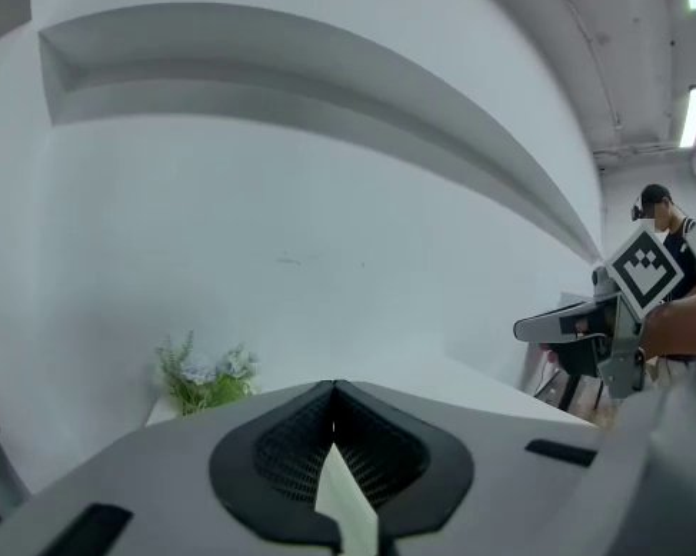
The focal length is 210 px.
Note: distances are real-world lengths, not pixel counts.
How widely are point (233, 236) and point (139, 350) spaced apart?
11.89 inches

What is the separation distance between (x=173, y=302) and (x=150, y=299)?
4.6 cm

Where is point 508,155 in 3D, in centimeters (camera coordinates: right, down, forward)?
(59.9, -44.6, 63.7)

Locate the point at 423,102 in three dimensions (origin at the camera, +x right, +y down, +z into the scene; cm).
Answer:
(20.7, -45.8, 45.7)

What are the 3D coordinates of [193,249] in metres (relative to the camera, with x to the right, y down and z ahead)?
(-0.285, -0.053, 0.339)

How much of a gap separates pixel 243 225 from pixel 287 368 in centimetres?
31.9

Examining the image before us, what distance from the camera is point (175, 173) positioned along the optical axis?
306 mm

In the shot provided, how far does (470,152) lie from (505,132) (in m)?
0.154

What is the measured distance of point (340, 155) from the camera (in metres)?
0.450

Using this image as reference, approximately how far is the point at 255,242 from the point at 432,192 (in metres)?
0.503

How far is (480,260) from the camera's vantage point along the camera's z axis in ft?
2.387

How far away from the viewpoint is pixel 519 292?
3.040 ft

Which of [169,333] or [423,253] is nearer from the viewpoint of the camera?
[169,333]

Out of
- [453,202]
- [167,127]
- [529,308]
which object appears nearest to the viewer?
[167,127]

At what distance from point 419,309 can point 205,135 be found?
0.670 m

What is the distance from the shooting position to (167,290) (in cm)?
32.3

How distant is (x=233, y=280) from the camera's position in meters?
0.379

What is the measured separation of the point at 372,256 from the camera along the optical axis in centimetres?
51.3

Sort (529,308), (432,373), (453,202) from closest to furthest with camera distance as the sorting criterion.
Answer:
(432,373), (453,202), (529,308)

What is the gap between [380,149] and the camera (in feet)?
1.627

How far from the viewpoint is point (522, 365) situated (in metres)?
1.106

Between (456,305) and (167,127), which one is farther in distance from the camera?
(456,305)

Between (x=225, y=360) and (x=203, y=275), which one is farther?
(x=203, y=275)
